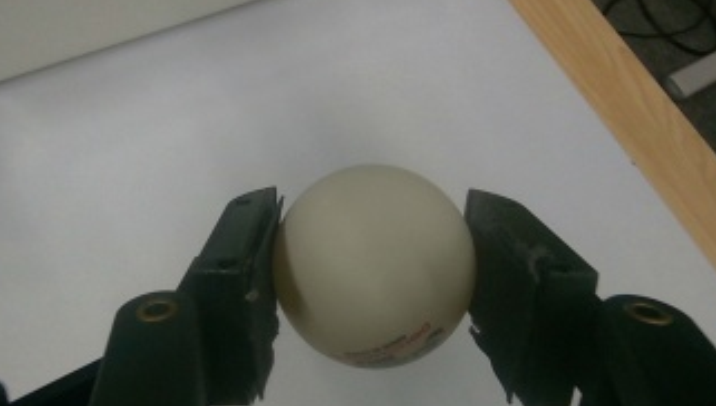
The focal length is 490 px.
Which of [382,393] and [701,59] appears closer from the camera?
[382,393]

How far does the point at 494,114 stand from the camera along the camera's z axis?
0.34 metres

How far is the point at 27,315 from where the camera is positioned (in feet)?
0.74

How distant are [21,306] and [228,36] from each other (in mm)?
195

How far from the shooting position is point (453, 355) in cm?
27.7

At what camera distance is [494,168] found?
32.5 cm

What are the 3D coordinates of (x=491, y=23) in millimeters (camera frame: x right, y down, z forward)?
(98, -133, 366)

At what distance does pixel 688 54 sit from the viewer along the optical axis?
4.463 feet

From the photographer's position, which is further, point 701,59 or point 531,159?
point 701,59

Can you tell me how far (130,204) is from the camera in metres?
0.26

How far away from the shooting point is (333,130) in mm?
303

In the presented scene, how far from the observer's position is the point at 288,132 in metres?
0.29

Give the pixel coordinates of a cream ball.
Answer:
(369, 259)

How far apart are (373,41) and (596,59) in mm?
198

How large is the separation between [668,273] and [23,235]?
390 mm

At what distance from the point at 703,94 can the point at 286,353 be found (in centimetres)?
149.1

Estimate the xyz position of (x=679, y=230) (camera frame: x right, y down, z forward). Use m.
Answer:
(0.220, 0.019, 0.348)

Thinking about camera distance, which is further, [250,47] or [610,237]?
[610,237]
